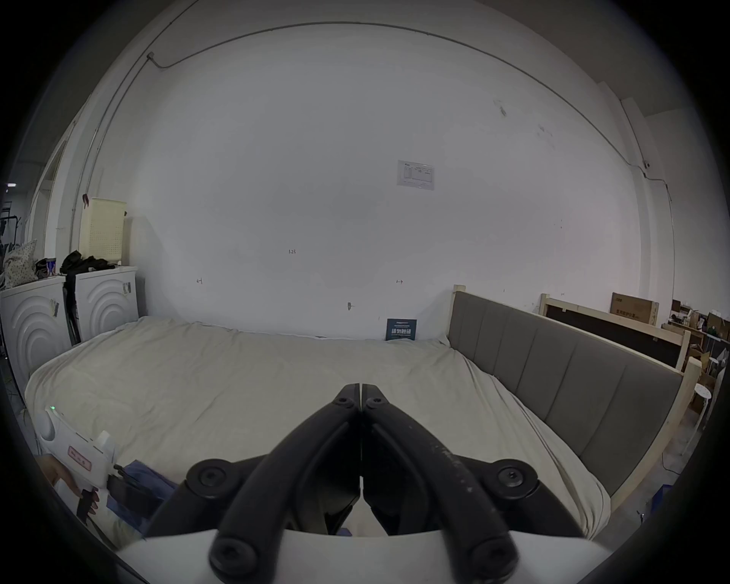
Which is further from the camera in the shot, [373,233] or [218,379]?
[373,233]

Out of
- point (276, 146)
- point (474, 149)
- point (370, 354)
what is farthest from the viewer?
point (474, 149)

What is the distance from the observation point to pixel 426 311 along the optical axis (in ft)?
4.085

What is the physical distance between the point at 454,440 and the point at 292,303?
1035mm

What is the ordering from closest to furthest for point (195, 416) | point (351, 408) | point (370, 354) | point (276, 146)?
point (351, 408), point (195, 416), point (370, 354), point (276, 146)

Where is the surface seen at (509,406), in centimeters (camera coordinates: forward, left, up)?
(50.1, -43.8, -34.5)

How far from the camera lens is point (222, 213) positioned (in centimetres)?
107.7

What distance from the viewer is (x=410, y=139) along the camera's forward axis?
1091 mm

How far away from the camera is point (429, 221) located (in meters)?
1.174

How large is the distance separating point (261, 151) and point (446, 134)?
1175mm

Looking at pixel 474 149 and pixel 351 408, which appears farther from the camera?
pixel 474 149

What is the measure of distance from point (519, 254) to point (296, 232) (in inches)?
57.39

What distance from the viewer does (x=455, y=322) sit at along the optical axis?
1.091 m

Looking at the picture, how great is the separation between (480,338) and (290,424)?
78.5 cm

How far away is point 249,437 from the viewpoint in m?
0.394

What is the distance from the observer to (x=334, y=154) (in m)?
1.080

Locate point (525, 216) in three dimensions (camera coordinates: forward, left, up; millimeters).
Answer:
(1205, -1141, 544)

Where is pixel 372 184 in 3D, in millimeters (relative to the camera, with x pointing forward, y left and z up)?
(1123, -37, 608)

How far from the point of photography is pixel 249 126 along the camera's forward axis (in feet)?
3.269

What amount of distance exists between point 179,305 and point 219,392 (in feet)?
3.441

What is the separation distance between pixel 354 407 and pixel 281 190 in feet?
4.201

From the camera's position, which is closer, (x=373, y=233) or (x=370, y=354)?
(x=370, y=354)

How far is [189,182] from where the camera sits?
1.017 meters
